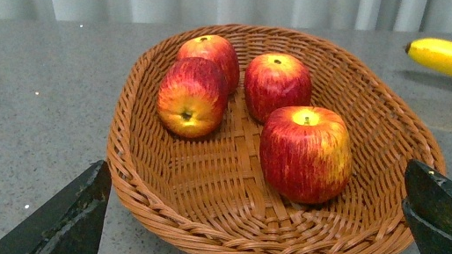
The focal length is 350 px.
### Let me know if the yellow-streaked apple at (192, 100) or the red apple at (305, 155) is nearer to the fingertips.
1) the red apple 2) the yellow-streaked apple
1

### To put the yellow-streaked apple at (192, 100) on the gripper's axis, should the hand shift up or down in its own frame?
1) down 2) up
1

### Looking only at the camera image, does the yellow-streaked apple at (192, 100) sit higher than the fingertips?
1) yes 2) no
1

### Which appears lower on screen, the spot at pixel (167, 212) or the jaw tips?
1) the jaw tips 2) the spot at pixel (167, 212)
2

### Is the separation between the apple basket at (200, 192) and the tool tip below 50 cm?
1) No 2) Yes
2

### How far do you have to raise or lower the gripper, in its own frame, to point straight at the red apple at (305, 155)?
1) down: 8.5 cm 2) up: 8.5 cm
1

